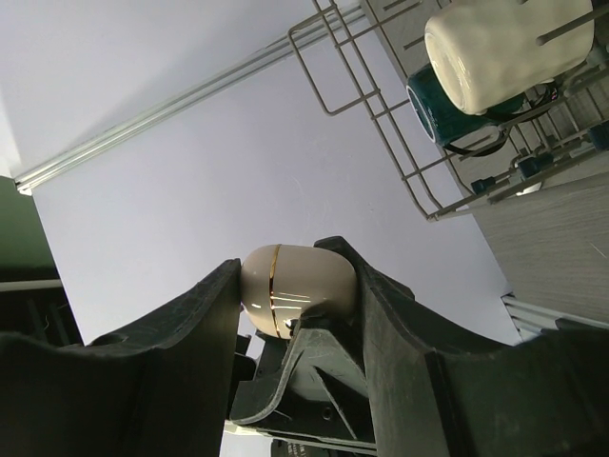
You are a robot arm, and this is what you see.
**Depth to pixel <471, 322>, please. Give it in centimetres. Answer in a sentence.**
From the viewpoint of this photo, pixel <471, 322> is 80.0 centimetres away.

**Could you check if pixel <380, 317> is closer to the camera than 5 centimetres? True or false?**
False.

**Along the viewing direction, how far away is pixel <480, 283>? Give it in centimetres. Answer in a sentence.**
From the viewpoint of this photo, pixel <480, 283> is 80.3 centimetres away.

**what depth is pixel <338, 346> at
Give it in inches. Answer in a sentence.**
The camera sees pixel <338, 346> at a depth of 5.1 inches.

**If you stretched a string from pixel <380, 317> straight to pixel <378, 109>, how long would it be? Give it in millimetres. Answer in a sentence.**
The actual distance between pixel <380, 317> and pixel <378, 109> is close to 827 millimetres.

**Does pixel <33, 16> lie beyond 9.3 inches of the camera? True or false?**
True.

